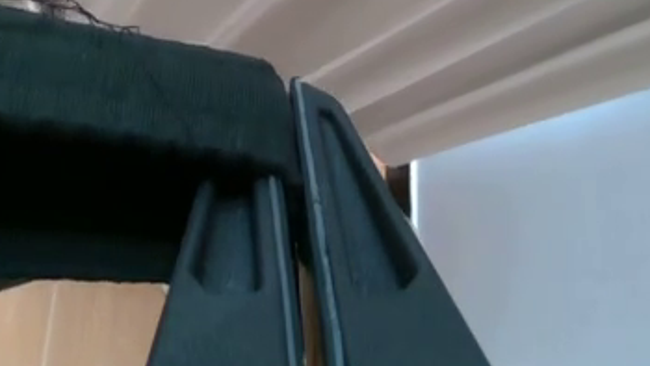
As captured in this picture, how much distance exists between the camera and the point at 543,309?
1.31 metres

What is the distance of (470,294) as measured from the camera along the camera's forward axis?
56.05 inches

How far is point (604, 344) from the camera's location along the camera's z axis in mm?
1224

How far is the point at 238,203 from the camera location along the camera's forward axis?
145mm

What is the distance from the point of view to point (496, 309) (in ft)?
4.51

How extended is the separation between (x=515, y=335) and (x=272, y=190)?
4.240 feet

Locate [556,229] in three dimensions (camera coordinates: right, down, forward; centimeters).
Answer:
(46.2, 9.0, 130.7)

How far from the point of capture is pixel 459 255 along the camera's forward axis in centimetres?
145.4

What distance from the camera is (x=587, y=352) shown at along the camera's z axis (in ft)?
4.08

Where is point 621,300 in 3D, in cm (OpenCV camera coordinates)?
(53.8, 21.2, 121.2)

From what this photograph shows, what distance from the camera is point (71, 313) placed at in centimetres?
111.3

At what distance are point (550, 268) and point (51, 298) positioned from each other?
992mm

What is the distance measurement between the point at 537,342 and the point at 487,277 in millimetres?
164

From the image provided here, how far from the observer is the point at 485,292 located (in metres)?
1.40

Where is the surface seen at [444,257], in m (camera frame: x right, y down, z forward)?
(0.274, 0.171, 1.486)
